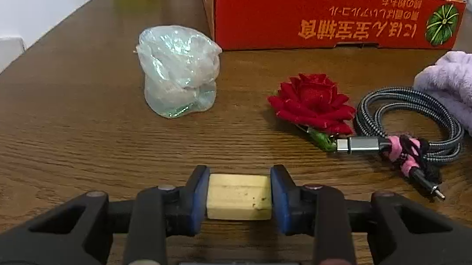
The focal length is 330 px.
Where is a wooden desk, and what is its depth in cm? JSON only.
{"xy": [67, 151], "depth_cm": 19.5}
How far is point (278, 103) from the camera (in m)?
0.212
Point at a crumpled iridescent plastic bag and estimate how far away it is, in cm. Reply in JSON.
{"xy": [177, 70], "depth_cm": 21.4}
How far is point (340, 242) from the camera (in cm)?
6.9
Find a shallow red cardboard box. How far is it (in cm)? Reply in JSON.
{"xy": [335, 18], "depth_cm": 32.3}
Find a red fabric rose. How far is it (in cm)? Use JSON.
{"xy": [310, 103], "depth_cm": 20.3}
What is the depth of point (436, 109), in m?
0.234
